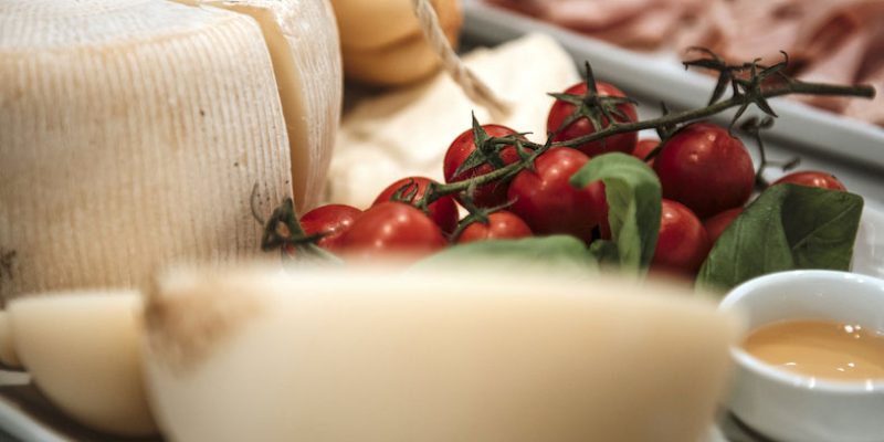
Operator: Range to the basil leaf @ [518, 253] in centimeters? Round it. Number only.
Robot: 38
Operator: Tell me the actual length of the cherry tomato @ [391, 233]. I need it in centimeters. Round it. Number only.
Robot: 3
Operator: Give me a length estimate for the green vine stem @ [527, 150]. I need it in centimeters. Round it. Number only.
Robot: 21
